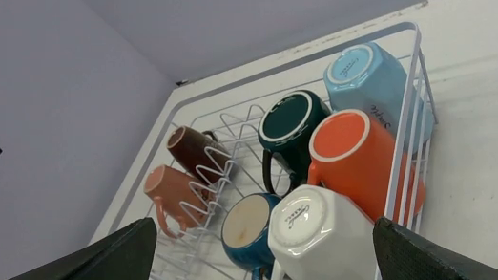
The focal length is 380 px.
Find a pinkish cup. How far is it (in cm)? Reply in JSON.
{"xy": [173, 195], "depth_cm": 51.3}
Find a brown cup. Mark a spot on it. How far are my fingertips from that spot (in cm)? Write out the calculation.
Where the fingertips would meet: at (262, 217), depth ≈ 14.9 cm
Brown cup: at (192, 152), depth ≈ 54.3 cm
Ahead = object depth − fingertip depth = 54.3 − 14.9 = 39.4 cm
Right of the fingertips ≈ -10.5 cm
Down from the fingertips ≈ -4.6 cm
Total distance = √(ahead² + right² + down²) = √(39.4² + (-10.5)² + (-4.6)²) = 41.0 cm
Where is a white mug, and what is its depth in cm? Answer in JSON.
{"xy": [324, 242], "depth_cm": 25.6}
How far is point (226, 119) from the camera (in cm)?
71.3
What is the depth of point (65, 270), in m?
0.091
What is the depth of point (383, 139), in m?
0.305
